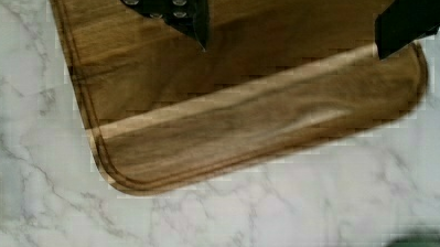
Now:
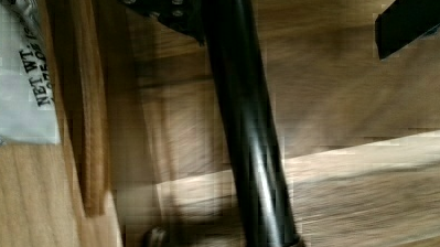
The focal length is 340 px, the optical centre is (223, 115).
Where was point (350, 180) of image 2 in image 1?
[193, 117]
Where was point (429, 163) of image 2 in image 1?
[237, 103]
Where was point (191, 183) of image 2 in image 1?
[108, 127]
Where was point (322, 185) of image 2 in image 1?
[178, 121]
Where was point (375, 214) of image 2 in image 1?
[209, 133]
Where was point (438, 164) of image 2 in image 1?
[242, 103]
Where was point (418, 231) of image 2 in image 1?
[234, 140]
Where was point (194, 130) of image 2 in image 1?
[107, 99]
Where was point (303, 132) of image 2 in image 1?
[166, 94]
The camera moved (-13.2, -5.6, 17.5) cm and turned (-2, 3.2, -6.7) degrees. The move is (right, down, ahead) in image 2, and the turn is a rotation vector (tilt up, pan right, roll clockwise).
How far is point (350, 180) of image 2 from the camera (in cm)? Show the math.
In image 1: (193, 117)
Lens distortion: small
With the camera's turn undone = (193, 117) rotated by (2, -3.2, 6.7) degrees = (174, 100)
Disparity in x = 174 - 350 = -176 px
Pixels from centre = 174 - 223 = -49 px
Depth = (focal length * move right - pixels from centre * move ahead) / disparity = (340 * (-13.2) - (-49) * 17.5) / (-176) = (-4488 - (-857.5)) / (-176) = -3630.5 / (-176) = 20.6 cm
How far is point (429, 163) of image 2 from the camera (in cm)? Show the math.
In image 1: (237, 103)
Lens distortion: small
With the camera's turn undone = (237, 103) rotated by (2, -3.2, 6.7) degrees = (220, 92)
Disparity in x = 220 - 429 = -209 px
Pixels from centre = 220 - 223 = -3 px
Depth = (focal length * move right - pixels from centre * move ahead) / disparity = (340 * (-13.2) - (-3) * 17.5) / (-209) = (-4488 - (-52.5)) / (-209) = -4435.5 / (-209) = 21.2 cm
